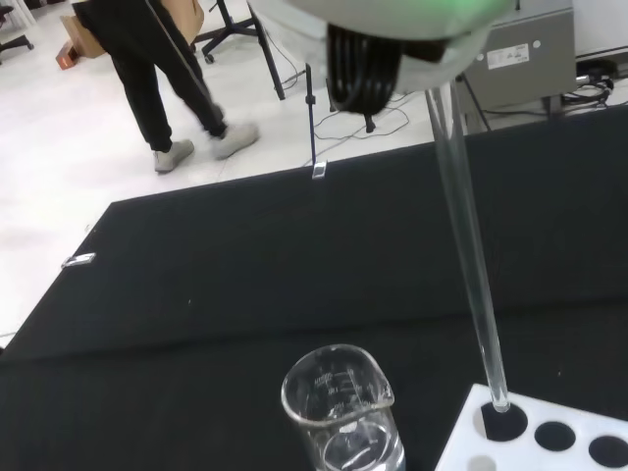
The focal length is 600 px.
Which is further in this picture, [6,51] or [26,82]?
[6,51]

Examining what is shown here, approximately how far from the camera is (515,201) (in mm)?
669

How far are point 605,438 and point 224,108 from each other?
323.4 cm

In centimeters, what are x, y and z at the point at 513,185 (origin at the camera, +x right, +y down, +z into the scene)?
(22.7, -5.9, 69.4)

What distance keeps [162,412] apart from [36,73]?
18.422 ft

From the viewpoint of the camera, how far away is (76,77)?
489.1 cm

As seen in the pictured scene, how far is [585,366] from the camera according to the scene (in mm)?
471

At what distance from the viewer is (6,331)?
2.18 m

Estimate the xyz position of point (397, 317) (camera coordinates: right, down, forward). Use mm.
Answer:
(77, 77, 570)

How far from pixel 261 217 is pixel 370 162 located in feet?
0.56

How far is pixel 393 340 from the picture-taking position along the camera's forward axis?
1.796ft

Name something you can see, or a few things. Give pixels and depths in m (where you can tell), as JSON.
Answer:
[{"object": "beaker", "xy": [340, 413]}, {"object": "rack", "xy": [549, 432], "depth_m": 0.347}]

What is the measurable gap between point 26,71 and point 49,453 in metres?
5.79

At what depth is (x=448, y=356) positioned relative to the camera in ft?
1.69

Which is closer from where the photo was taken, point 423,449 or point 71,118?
point 423,449

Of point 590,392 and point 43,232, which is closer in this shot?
point 590,392

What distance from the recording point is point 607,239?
579 mm

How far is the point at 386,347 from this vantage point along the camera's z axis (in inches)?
21.39
